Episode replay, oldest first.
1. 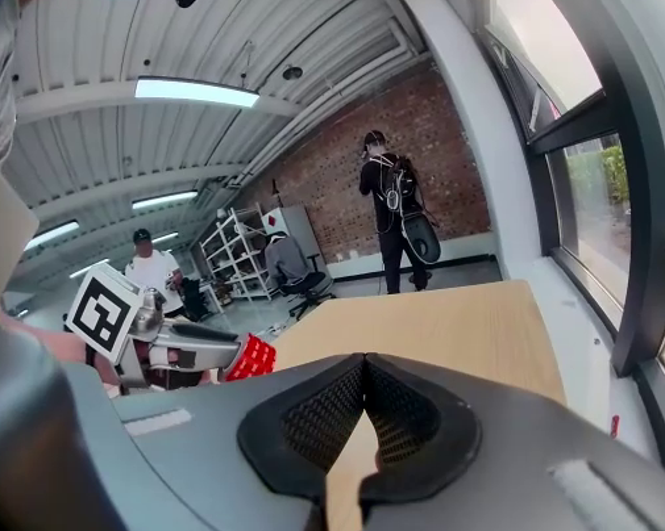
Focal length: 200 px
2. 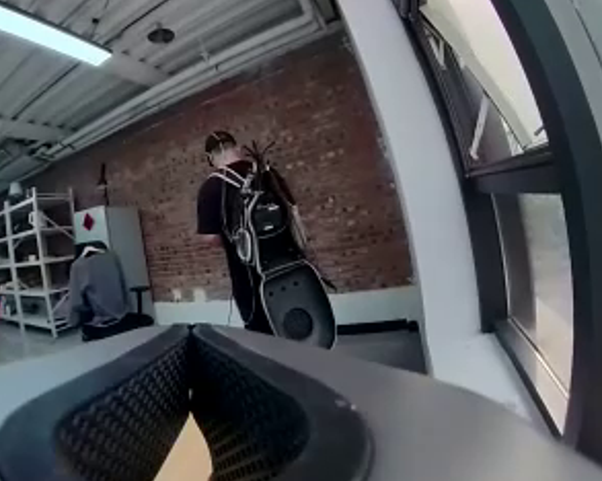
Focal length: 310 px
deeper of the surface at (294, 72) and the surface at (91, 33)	The surface at (294, 72)
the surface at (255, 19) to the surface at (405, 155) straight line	213 centimetres
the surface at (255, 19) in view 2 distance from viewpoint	245 centimetres
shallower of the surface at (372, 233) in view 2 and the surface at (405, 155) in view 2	The surface at (405, 155) in view 2
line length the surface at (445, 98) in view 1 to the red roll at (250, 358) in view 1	277 centimetres
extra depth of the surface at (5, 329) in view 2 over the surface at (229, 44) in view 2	52 centimetres
